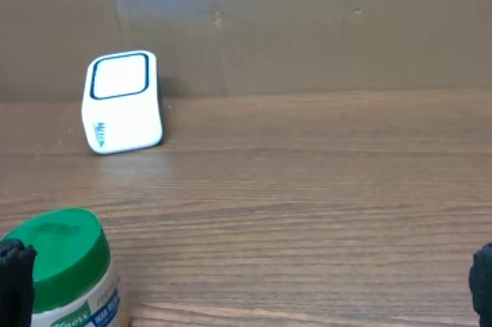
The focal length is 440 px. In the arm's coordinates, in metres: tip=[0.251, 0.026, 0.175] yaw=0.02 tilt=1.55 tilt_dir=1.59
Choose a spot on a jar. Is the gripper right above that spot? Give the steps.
Jar: at (80, 318)
Where the gripper would land: below the picture
Gap right in the picture ~ -0.124 m
Gap up in the picture ~ 0.106 m
Picture right, in the arm's axes = (cos(yaw), sin(yaw)) = (cos(0.02), sin(0.02)) = (1.000, 0.020)
Picture up, in the arm's axes = (-sin(yaw), cos(yaw)) = (-0.020, 1.000)
Move = gap right * picture right + gap up * picture up = -0.124 * (1.000, 0.020) + 0.106 * (-0.020, 1.000) = (-0.126, 0.104) m
Target = tip + move = (0.251, 0.026) + (-0.126, 0.104) = (0.125, 0.130) m
Distance to move = sqrt((-0.126)**2 + 0.104**2) = 0.163 m
Lined up (within 0.02 m)? 0.163 >= 0.02, so no
